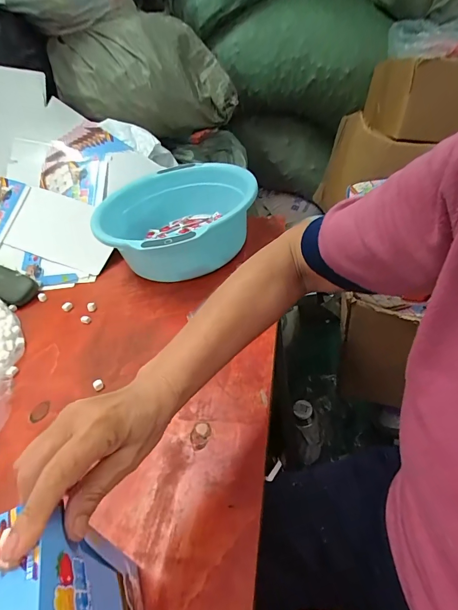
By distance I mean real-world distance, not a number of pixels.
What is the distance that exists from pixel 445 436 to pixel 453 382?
0.042 m

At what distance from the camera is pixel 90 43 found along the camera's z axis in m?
0.750

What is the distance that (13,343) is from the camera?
0.579 meters

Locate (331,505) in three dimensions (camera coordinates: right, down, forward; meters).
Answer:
(0.119, 0.233, 0.417)

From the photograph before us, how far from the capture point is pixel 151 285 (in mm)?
641

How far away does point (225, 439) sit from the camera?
0.406 metres

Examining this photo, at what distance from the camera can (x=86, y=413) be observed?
0.787 ft

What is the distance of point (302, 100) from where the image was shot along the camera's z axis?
110.4cm

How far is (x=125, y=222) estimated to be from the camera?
733 millimetres

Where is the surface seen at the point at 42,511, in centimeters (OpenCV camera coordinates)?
(-10.6, 11.8, 20.4)

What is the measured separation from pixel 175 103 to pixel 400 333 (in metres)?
0.680

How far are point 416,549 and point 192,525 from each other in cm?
19.6

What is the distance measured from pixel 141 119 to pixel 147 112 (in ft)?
0.108

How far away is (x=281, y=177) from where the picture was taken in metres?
1.279

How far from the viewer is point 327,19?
0.944m

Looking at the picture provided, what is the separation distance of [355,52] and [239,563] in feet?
4.183

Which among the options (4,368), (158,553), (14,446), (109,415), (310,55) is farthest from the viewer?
(310,55)

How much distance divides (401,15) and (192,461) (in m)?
1.179

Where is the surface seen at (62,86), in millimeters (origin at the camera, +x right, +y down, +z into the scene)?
(-356, -470, 766)

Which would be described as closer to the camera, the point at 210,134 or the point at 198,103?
the point at 198,103

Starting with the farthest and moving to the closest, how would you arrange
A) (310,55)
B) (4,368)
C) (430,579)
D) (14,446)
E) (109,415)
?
(310,55) → (4,368) → (14,446) → (430,579) → (109,415)

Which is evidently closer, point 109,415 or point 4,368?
point 109,415

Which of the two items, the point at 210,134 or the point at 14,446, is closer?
the point at 14,446
